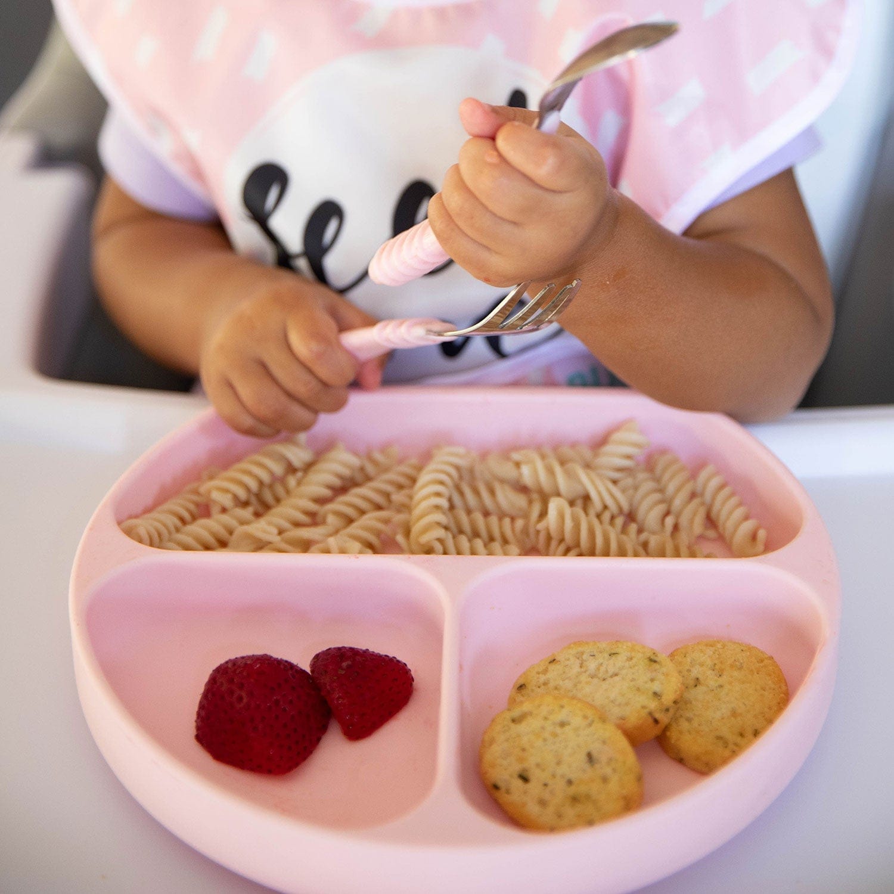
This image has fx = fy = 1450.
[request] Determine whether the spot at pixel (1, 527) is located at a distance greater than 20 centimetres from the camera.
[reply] Yes
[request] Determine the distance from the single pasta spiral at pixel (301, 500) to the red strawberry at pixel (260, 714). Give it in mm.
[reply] 105 millimetres
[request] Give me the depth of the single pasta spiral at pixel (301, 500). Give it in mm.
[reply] 453 millimetres
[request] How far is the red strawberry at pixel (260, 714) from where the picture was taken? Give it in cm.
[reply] 36.0 centimetres
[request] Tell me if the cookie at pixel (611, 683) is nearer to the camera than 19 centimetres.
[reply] No
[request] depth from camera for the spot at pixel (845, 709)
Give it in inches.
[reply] 15.2 inches
